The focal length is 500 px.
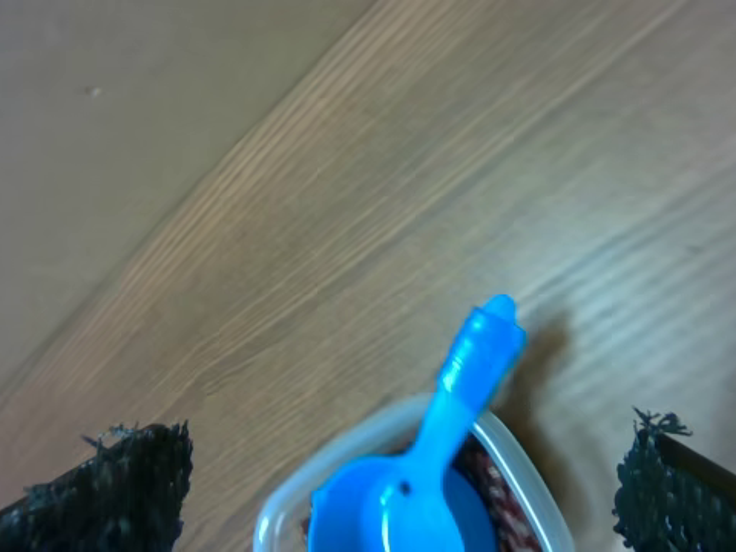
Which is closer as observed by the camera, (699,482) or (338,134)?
(699,482)

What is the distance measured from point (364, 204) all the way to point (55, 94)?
0.215m

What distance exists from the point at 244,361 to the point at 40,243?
20.9 cm

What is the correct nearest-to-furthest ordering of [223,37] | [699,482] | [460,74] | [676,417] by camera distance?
1. [699,482]
2. [676,417]
3. [460,74]
4. [223,37]

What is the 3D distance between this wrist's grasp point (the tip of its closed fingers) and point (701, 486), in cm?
4.8

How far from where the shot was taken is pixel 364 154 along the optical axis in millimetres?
362

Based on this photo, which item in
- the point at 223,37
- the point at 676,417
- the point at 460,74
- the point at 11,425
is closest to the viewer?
the point at 676,417

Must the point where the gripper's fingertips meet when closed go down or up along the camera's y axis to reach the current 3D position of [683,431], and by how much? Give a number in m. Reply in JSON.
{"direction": "down", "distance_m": 0.042}

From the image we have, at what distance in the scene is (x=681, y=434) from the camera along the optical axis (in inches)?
9.09

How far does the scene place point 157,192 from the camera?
450 millimetres

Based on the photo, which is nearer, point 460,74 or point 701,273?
point 701,273

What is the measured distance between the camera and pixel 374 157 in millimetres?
357

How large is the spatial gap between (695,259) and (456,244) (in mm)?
133

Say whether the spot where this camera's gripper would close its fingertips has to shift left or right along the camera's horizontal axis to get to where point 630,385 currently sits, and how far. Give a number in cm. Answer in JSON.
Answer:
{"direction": "right", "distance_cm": 12.8}

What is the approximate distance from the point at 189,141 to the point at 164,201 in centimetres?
7.0

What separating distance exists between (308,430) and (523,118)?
25.1 centimetres

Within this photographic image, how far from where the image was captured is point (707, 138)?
24.3 cm

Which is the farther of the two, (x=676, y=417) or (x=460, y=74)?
(x=460, y=74)

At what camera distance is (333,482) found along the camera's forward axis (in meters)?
0.247

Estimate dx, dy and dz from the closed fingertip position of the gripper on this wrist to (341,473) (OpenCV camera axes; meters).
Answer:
(-0.021, 0.062, 0.150)

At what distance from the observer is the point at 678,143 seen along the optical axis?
0.250 metres

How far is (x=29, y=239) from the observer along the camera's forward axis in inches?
17.06

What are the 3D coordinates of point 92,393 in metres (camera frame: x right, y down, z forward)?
(-0.257, 0.110, 0.489)

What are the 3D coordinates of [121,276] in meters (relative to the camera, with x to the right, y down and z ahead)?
(-0.233, 0.001, 0.493)

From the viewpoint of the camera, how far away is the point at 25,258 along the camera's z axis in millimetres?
448

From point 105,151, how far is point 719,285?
42.0cm

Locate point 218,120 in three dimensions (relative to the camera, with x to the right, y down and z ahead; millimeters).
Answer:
(-120, -127, 415)
